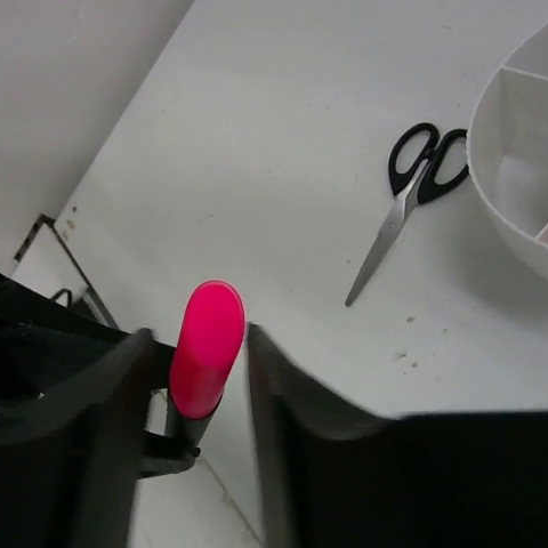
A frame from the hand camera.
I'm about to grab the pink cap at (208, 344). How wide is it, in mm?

16 mm

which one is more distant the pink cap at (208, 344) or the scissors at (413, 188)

the scissors

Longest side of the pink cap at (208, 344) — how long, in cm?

4.1 cm

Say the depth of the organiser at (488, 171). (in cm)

26.5 cm

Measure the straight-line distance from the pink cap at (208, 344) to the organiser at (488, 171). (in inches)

9.3 in

